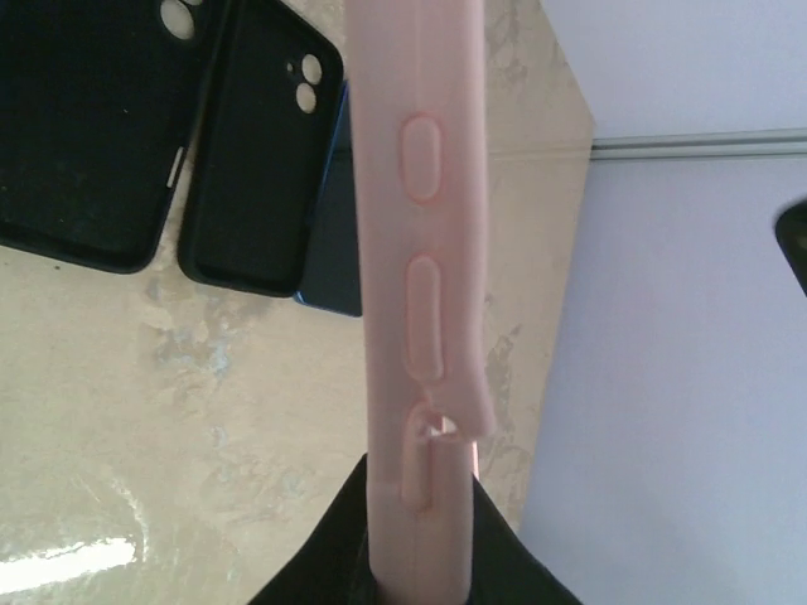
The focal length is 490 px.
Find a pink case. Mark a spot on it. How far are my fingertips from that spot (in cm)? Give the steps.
Where the fingertips would meet: pixel (411, 478), depth ≈ 9.5 cm
Pink case: pixel (416, 51), depth ≈ 4.3 cm
Ahead = object depth - fingertip depth = 4.3 - 9.5 = -5.2 cm
Right of the fingertips ≈ 0.0 cm
Down from the fingertips ≈ -5.6 cm
Distance = sqrt(ahead^2 + right^2 + down^2) = sqrt((-5.2)^2 + 0.0^2 + (-5.6)^2) = 7.6 cm
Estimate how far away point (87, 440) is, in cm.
21.3
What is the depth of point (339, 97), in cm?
30.0
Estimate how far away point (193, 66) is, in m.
0.225
